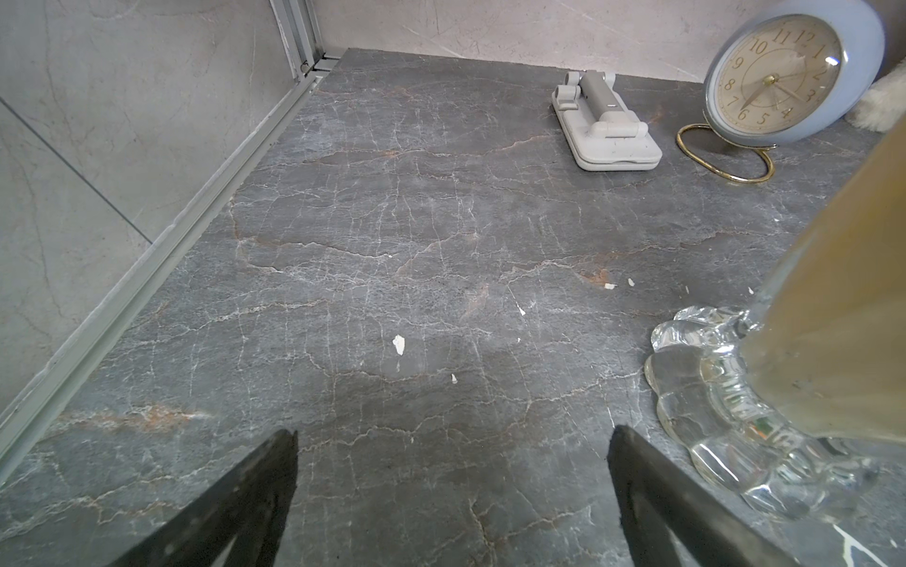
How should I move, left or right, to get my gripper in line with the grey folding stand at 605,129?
The grey folding stand at 605,129? right.
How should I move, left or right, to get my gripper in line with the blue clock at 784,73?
The blue clock at 784,73? right.
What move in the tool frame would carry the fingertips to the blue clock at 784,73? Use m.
The gripper should go 0.224 metres right, 0.103 metres up and 0.183 metres forward.
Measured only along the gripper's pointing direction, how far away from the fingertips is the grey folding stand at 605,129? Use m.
0.204 metres forward.
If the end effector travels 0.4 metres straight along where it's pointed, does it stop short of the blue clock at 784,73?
No
